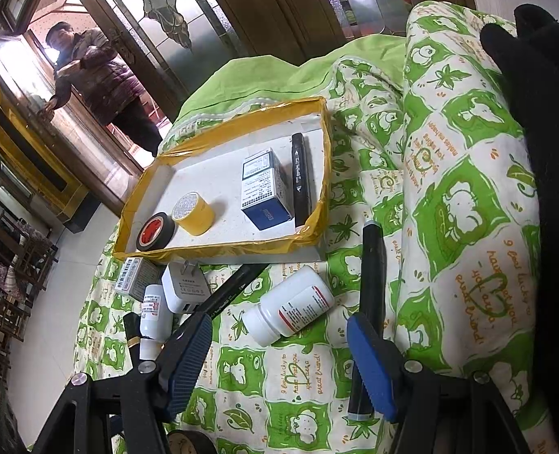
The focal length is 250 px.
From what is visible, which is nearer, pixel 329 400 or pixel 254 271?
pixel 329 400

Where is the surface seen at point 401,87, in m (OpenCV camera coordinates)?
(0.165, -0.196, 0.275)

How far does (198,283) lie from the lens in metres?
0.23

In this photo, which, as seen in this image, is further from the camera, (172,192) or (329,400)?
(172,192)

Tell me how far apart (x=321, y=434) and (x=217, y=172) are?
0.32 metres

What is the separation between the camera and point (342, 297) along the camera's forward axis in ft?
0.57

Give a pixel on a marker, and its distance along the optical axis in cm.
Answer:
[301,180], 23.3 cm

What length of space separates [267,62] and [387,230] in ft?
1.42

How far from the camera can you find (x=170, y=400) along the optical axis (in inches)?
2.28

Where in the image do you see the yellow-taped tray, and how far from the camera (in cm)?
(321, 220), 17.6 cm

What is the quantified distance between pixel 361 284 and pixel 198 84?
1.33 m

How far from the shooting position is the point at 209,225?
275 mm

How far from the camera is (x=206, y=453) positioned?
122mm

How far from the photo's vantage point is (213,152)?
1.177 ft

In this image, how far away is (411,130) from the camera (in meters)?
0.13

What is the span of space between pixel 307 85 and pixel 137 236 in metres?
0.37

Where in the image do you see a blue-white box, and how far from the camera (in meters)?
[264,192], 0.214 meters

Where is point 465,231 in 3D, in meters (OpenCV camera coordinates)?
(0.073, 0.000, 0.078)

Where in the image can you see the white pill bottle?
[292, 302]

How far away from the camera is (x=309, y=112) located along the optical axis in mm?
274

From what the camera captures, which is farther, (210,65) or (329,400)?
(210,65)

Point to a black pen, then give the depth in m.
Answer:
[370, 286], 0.162 m
